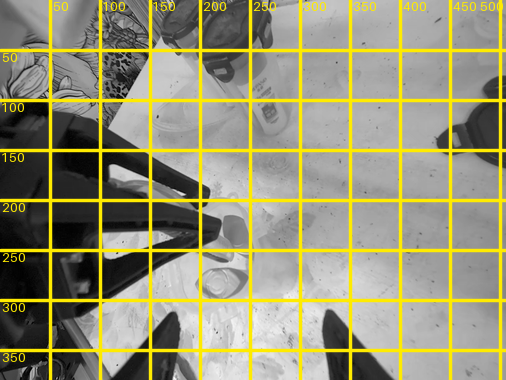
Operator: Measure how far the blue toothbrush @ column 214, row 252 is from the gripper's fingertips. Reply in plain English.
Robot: I estimate 0.064 m.
